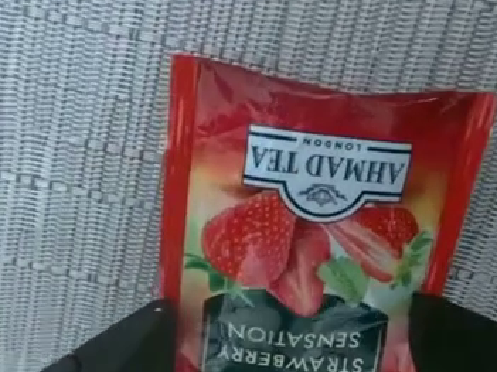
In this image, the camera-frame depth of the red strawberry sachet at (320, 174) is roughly eight centimetres.
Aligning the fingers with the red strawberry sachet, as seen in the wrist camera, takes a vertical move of four centimetres up.
